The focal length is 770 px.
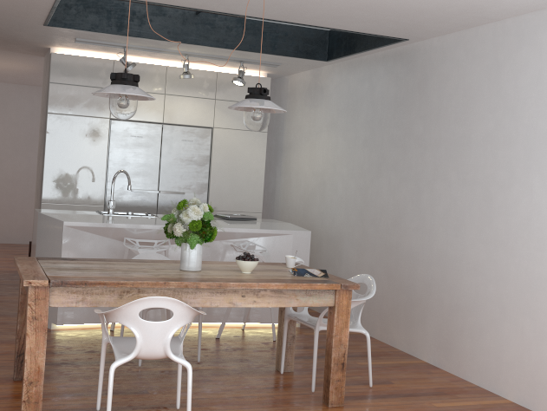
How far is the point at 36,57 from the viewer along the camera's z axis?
8725 mm

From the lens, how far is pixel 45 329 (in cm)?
397

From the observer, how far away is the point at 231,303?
171 inches

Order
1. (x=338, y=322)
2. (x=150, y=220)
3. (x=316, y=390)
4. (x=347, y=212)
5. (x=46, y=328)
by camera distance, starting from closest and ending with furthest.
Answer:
1. (x=46, y=328)
2. (x=338, y=322)
3. (x=316, y=390)
4. (x=150, y=220)
5. (x=347, y=212)

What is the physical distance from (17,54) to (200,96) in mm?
2135

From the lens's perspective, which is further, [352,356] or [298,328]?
[298,328]

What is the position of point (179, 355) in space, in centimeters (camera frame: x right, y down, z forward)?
(-48, 77, 398)

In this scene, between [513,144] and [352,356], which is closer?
[513,144]

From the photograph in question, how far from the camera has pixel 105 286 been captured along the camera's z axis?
13.2ft

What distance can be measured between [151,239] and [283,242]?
115cm

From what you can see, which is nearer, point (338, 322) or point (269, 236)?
point (338, 322)

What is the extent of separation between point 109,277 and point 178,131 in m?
4.32

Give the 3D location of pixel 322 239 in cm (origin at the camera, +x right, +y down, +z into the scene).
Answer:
(50, 34, 775)

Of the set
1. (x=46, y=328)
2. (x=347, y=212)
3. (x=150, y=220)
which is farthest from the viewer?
(x=347, y=212)

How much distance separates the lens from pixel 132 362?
5319 mm

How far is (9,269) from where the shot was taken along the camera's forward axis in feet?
30.6

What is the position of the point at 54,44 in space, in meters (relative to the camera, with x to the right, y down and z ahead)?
(-2.20, -1.61, 7.66)

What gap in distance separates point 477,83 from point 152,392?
3.05m

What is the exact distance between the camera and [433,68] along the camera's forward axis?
5979 millimetres

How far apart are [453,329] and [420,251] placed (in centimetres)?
72

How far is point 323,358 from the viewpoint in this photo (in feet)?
19.0

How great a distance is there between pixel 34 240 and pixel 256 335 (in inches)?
82.6

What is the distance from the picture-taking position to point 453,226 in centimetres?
565
